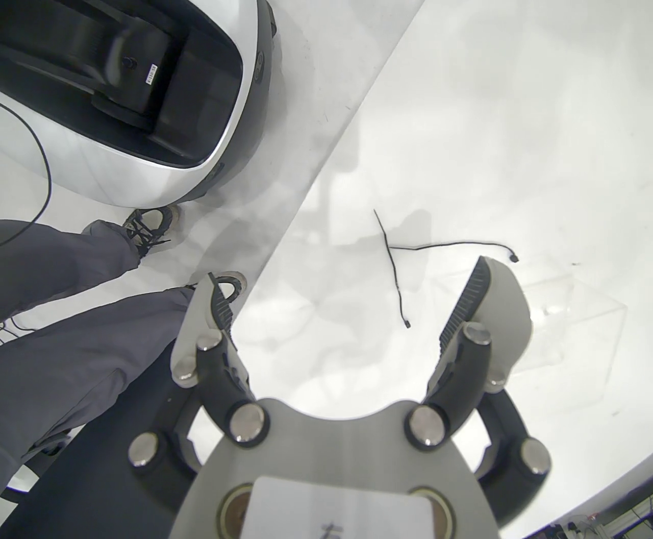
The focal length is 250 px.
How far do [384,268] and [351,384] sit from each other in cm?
11.7

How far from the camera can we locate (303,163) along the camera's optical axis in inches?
30.94

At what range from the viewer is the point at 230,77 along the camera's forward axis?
463 mm

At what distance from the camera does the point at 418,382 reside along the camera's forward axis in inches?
8.68

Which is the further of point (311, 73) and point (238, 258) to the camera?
point (238, 258)

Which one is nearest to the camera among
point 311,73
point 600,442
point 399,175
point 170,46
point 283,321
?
point 399,175

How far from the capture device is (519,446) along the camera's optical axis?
63 mm

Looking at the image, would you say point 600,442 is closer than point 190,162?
Yes

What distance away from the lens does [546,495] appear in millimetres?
308

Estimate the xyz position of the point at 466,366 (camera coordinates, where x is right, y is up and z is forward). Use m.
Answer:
(0.038, -0.032, 0.072)

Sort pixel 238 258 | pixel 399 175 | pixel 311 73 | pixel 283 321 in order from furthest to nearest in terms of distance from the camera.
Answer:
pixel 238 258 → pixel 311 73 → pixel 283 321 → pixel 399 175

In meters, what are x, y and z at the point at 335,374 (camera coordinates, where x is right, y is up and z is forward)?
(-0.002, -0.103, 0.215)

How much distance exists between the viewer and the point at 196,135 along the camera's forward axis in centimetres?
50.7

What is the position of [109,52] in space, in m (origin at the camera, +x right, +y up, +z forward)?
(-0.456, 0.405, 0.420)

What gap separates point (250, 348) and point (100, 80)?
64.3 cm

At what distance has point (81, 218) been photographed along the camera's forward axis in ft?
2.62

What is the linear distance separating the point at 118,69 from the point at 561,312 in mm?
803

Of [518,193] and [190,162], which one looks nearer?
[518,193]

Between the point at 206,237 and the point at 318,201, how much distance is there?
836 mm

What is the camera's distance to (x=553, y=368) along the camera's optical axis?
0.22 meters

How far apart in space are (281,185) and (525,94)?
0.74 m

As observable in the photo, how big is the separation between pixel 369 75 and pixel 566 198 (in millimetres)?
742

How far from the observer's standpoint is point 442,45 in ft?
0.42
